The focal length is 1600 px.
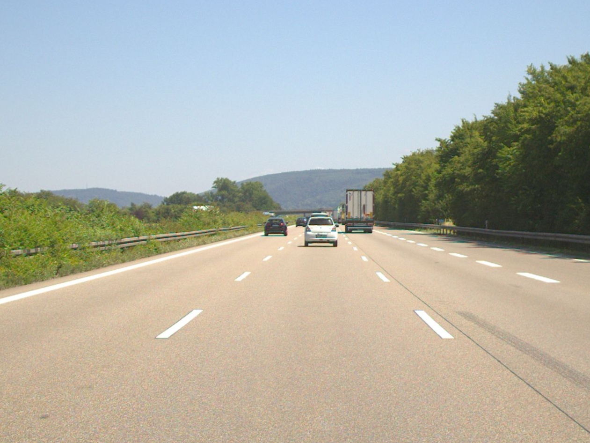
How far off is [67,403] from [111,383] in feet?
5.26

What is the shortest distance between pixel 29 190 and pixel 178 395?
32.5 metres

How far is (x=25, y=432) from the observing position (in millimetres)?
11104

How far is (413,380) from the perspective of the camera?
14.6 meters

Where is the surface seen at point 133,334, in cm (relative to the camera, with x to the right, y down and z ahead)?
(-201, 139, 1996)

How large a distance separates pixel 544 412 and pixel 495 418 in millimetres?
563

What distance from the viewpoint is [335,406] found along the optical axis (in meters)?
12.6

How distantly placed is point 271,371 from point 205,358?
5.22 feet

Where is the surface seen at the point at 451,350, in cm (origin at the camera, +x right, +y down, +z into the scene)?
(174, 143, 1778)

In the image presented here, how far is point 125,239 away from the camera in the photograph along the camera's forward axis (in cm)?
5358

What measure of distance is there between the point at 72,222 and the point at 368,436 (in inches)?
1354

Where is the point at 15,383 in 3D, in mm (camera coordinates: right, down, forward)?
(-2498, 1441, 14401)

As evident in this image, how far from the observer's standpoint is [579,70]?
258 feet

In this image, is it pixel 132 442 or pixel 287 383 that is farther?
pixel 287 383

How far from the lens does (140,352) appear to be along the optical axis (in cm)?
1745

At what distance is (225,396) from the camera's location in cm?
1336

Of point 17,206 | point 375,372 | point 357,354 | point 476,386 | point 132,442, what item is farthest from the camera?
point 17,206

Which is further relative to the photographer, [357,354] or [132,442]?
[357,354]

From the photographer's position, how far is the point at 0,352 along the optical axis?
17.4 metres

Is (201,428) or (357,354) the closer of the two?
(201,428)

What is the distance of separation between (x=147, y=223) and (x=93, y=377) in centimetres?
4728

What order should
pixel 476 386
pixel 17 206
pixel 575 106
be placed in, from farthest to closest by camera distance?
pixel 575 106 > pixel 17 206 > pixel 476 386

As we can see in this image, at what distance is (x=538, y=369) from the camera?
15.7 meters
